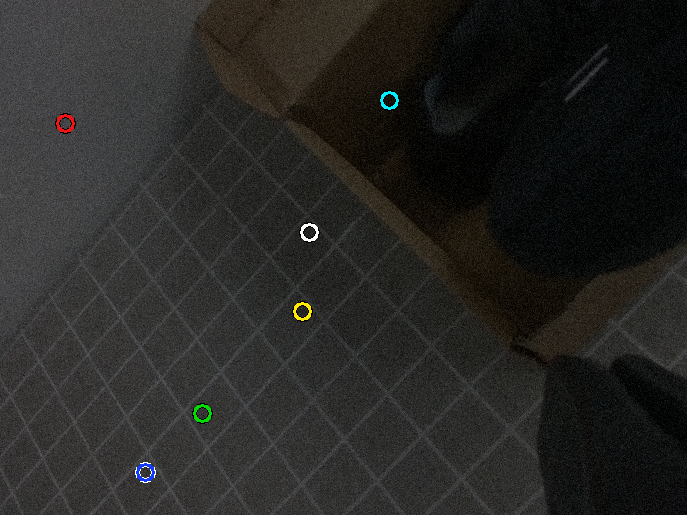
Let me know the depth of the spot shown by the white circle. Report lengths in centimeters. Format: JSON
{"value_cm": 56.5}
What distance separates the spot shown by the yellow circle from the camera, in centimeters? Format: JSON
{"value_cm": 55.0}
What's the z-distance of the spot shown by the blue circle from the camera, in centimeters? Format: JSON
{"value_cm": 58.3}
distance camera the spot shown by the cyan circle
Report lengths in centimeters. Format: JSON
{"value_cm": 49.3}
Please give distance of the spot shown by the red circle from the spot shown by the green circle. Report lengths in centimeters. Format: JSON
{"value_cm": 27.0}
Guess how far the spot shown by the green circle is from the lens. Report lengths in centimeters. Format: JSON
{"value_cm": 57.1}
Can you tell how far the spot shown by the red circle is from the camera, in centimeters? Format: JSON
{"value_cm": 57.4}
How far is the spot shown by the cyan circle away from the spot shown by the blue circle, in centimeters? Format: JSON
{"value_cm": 37.3}
